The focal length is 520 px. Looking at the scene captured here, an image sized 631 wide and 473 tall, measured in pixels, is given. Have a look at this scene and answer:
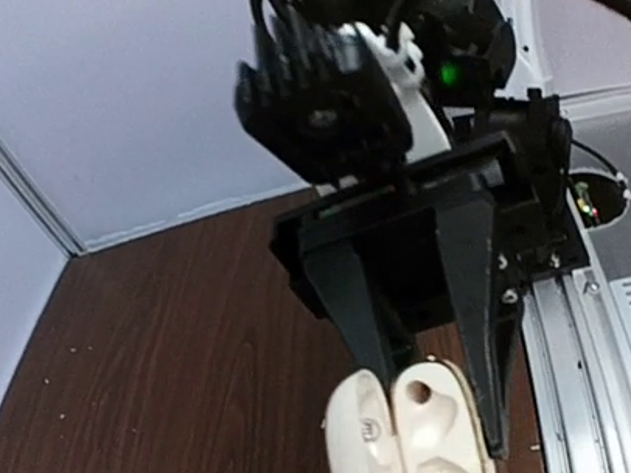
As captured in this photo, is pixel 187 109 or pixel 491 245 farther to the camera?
pixel 187 109

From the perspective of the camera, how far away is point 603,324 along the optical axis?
399 mm

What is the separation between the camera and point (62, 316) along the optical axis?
29.41 inches

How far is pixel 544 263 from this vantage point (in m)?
0.463

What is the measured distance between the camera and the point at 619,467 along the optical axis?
309 mm

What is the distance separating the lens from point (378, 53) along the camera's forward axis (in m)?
0.143

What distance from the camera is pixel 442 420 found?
5.33 inches

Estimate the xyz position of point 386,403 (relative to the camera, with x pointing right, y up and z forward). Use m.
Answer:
(0.020, -0.048, 0.145)

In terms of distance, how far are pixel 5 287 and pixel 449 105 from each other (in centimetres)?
76.3

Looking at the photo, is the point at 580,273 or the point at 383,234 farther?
the point at 580,273

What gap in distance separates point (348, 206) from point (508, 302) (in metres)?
0.068

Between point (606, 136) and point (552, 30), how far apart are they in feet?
0.517

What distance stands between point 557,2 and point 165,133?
0.578 metres

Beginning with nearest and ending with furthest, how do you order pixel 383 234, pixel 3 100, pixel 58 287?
pixel 383 234 < pixel 3 100 < pixel 58 287

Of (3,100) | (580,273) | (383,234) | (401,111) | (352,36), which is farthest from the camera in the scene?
(3,100)

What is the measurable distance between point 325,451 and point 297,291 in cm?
27.0

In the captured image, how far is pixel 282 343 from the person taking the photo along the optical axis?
20.97 inches

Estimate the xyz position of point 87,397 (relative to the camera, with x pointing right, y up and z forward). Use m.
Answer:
(-0.286, -0.194, 0.589)

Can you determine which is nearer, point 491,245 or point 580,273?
point 491,245

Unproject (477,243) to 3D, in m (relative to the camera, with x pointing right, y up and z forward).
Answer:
(0.050, -0.002, 0.156)

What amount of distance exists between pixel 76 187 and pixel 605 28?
850 millimetres

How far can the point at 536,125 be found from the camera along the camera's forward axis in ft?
1.353

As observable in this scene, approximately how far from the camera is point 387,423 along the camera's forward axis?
14.1cm
